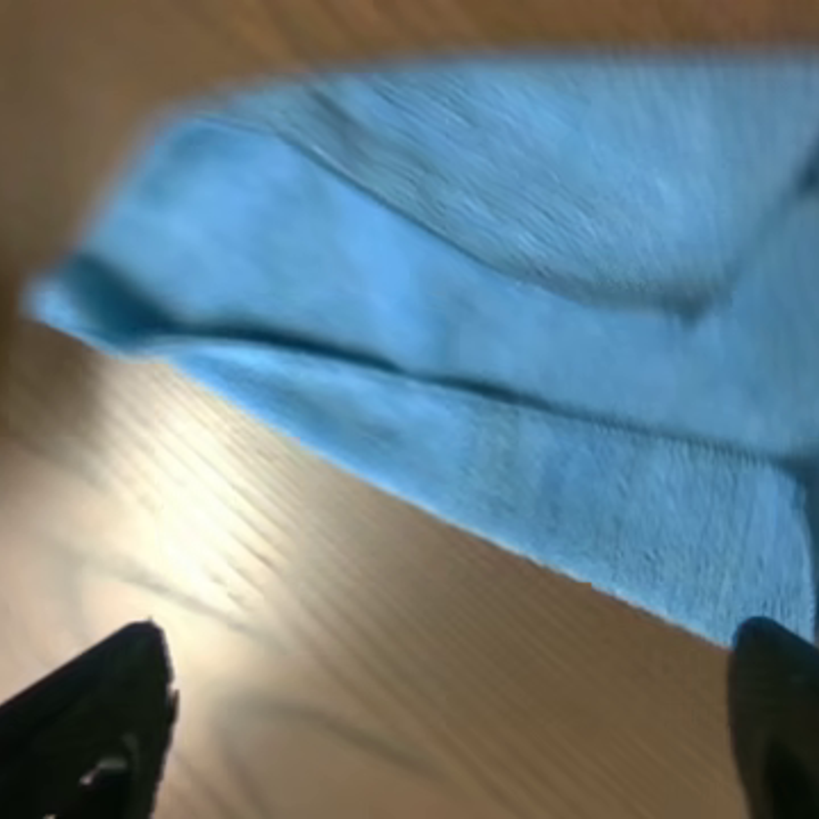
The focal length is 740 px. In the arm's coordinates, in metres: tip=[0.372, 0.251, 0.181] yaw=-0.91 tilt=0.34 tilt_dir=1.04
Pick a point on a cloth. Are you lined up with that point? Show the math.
Cloth: pixel (599, 287)
Where the gripper would land: (507, 445)
Error right in the picture ≈ 0.032 m
Error up in the picture ≈ 0.060 m
Picture right, in the arm's axes = (cos(yaw), sin(yaw)) = (cos(-0.91), sin(-0.91)) = (0.614, -0.790)
Picture up, in the arm's axes = (-sin(yaw), cos(yaw)) = (0.790, 0.614)
Move = error right × picture right + error up × picture up = 0.032 × (0.614, -0.790) + 0.060 × (0.790, 0.614) = (0.067, 0.012) m
New position = tip + move = (0.372, 0.251) + (0.067, 0.012) = (0.439, 0.263) m
Length of the move = √(0.067² + 0.012²) = 0.068 m
Lined up (within 0.02 m)? 0.068 ≥ 0.02, so no
